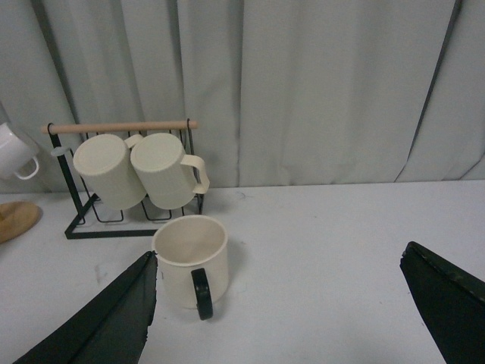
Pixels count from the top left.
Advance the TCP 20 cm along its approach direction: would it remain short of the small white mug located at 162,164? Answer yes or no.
Yes
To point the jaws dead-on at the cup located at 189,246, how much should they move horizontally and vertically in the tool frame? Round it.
9 cm left and 23 cm down
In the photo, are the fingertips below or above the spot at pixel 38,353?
Above
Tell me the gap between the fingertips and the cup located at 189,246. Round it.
36 cm
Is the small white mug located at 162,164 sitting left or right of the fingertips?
Left
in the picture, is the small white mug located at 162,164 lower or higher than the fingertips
Higher
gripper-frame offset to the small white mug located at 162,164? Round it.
12 cm left, 11 cm down and 29 cm forward
